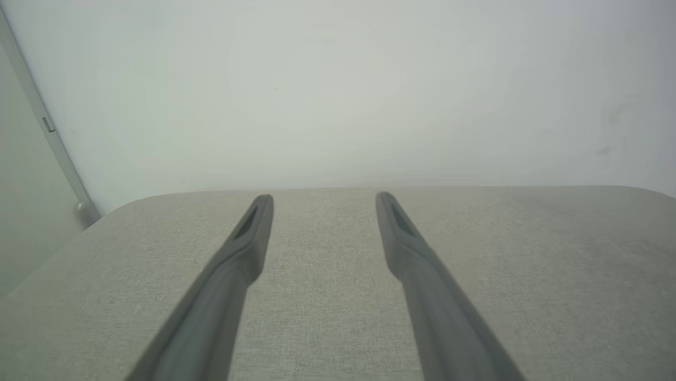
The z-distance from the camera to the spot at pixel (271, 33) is 51 centimetres.
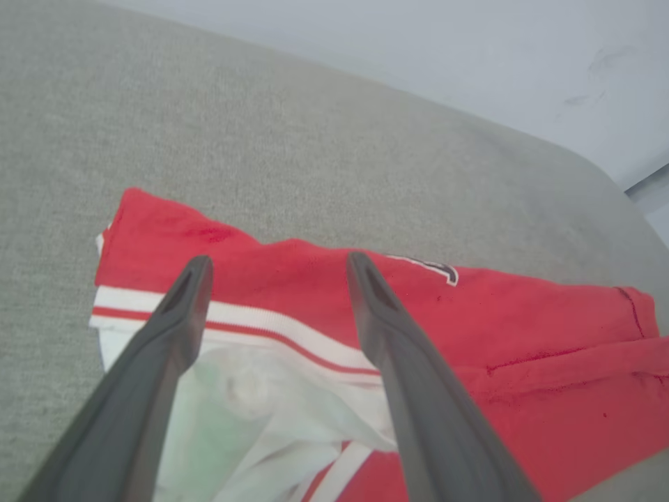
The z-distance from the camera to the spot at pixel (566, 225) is 38 centimetres.
